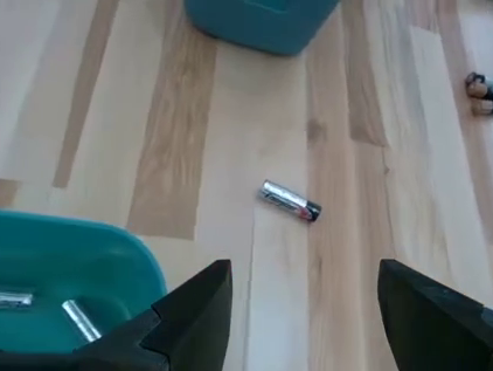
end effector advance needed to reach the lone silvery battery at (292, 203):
18.2 centimetres
